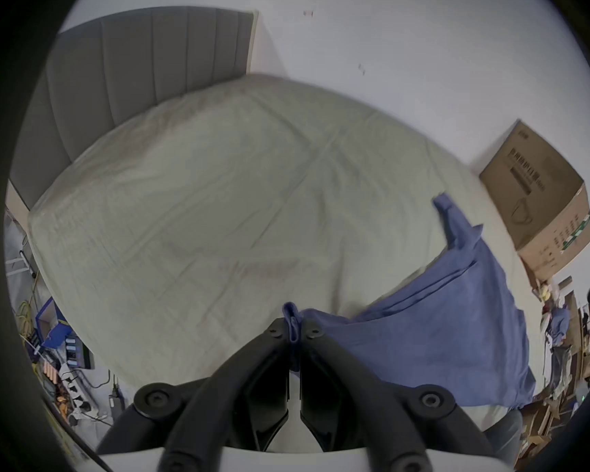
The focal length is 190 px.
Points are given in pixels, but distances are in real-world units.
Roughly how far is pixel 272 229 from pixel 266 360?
0.187 meters

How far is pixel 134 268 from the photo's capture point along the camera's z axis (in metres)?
0.175

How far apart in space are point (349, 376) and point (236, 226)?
0.211m

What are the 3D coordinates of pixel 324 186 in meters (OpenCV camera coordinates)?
(0.048, -0.083, 0.314)

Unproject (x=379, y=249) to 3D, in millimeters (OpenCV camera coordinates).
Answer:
(123, 20, 265)

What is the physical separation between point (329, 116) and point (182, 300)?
0.601 metres

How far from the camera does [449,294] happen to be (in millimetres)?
241

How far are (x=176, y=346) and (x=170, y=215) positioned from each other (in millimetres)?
164

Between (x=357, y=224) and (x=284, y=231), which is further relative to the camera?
(x=357, y=224)

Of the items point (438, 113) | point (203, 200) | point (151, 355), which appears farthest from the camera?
point (438, 113)

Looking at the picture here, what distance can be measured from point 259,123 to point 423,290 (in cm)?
46.4

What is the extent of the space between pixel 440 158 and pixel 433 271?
0.645 meters

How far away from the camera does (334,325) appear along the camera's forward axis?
189 mm

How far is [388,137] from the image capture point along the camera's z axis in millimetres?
548

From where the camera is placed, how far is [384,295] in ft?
0.745

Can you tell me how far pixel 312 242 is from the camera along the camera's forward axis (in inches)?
9.69

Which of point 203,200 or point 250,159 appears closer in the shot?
point 203,200

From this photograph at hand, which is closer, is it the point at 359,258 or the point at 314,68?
the point at 359,258

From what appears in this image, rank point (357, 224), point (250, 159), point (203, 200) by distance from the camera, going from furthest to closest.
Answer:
point (250, 159) > point (357, 224) > point (203, 200)

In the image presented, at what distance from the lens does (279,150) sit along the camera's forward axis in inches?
13.75

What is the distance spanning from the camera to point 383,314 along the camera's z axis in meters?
0.210

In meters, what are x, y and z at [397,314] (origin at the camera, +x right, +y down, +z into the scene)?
(0.130, 0.099, 0.211)

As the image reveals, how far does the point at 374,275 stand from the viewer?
0.788 ft
